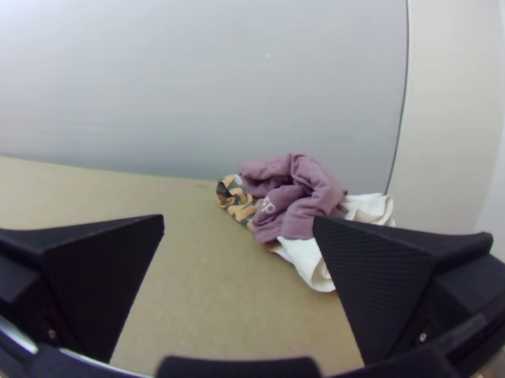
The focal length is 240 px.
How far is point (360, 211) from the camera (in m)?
0.318
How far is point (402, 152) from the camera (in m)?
0.677
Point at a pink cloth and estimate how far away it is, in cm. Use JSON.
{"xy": [299, 175], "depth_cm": 31.9}
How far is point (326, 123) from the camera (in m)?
0.623
